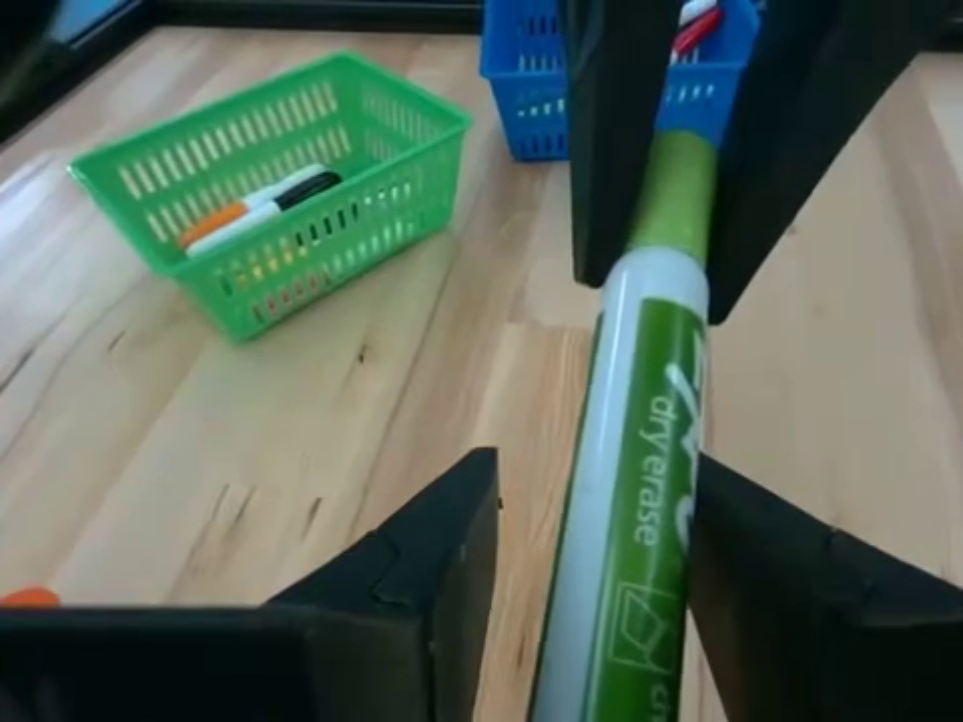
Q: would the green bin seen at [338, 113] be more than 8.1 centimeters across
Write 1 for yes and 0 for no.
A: 1
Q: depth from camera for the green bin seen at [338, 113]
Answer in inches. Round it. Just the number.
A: 14
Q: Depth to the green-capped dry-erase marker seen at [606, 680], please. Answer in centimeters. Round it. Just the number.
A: 7
